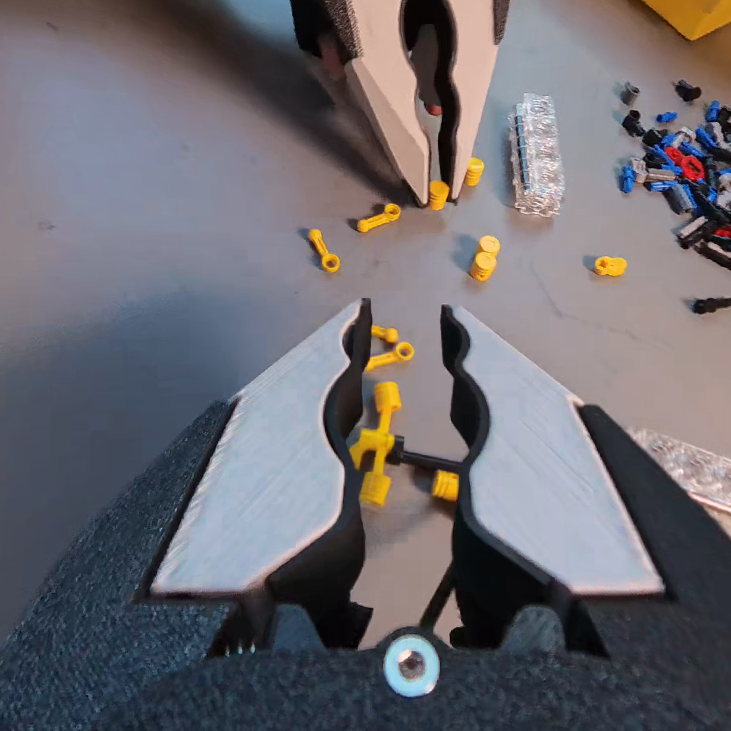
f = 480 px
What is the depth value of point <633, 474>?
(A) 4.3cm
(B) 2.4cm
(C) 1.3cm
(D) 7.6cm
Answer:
(D)
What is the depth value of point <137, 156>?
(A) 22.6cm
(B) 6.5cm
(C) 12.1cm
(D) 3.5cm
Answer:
(A)
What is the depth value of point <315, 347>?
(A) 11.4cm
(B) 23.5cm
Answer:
(A)
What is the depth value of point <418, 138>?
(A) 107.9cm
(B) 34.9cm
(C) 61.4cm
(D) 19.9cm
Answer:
(D)
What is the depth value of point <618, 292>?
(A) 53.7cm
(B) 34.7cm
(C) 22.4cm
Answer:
(C)
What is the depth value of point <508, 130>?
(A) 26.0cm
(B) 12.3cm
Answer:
(A)
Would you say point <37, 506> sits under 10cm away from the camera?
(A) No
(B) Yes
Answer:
(A)
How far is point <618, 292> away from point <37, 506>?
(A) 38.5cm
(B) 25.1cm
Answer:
(B)
